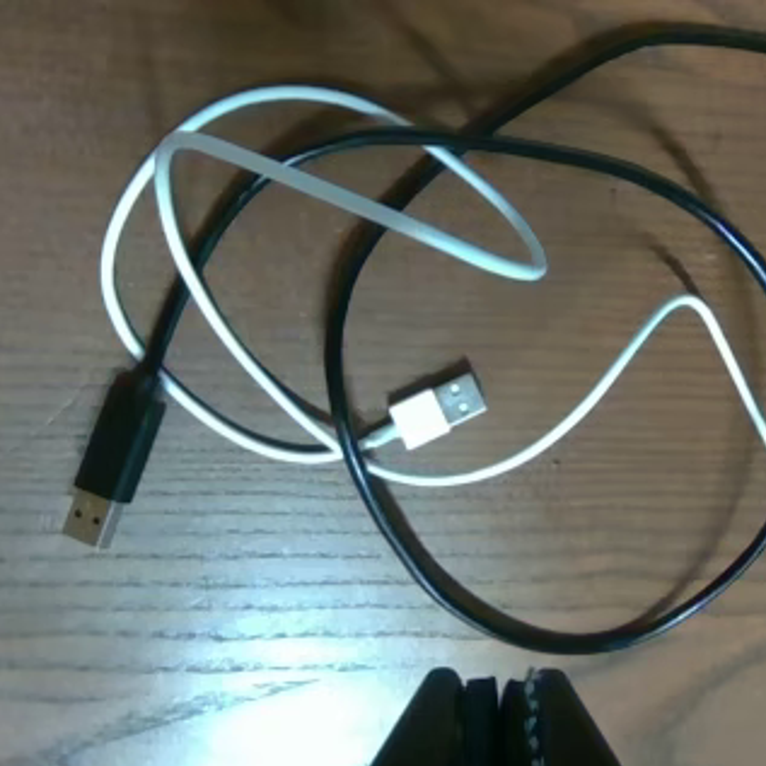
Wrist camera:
Edge to edge, the black plug at column 131, row 414 spans 1.5 centimeters.
